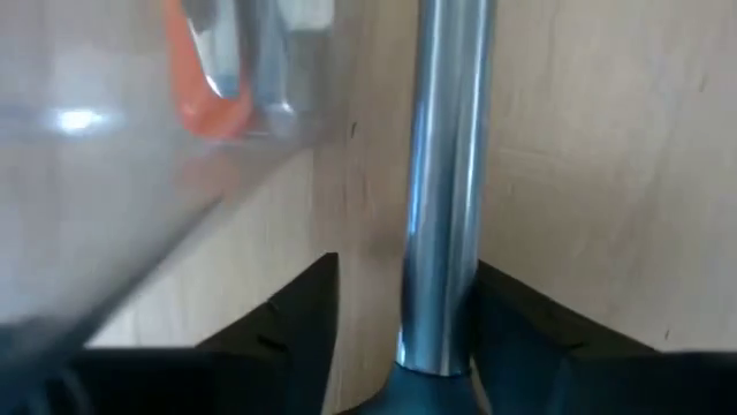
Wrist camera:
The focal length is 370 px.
[request] What's the z-distance of the spot at x=128, y=76 from the camera?
a: 186 millimetres
b: 112 millimetres
[reply] b
[request] Of the spot at x=358, y=317 and the steel handle at x=443, y=183, which has the smaller depth?
a: the spot at x=358, y=317
b: the steel handle at x=443, y=183
[reply] b
[request] What's the camera's distance to the spot at x=513, y=327?
a: 74 millimetres
b: 47 millimetres
[reply] a
[request] closest to cam between the spot at x=99, y=274 and the spot at x=620, y=255?
a: the spot at x=620, y=255
b: the spot at x=99, y=274
[reply] a
